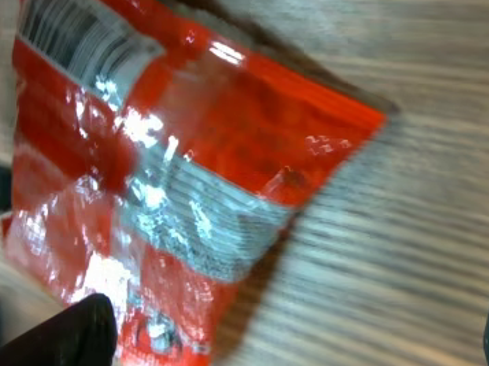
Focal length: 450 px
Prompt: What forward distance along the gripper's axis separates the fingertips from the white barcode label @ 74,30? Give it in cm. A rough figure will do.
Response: Roughly 5 centimetres ahead of the tips.

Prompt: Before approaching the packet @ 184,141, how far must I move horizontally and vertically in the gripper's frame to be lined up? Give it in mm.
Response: Move 30 millimetres left and 26 millimetres up.

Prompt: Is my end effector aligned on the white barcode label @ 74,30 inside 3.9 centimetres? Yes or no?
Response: No.

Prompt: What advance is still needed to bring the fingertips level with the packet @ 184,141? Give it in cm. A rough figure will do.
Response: 3 centimetres or so.

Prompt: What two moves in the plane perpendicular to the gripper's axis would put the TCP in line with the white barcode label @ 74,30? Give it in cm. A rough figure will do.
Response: Go 6 centimetres left and 5 centimetres up.

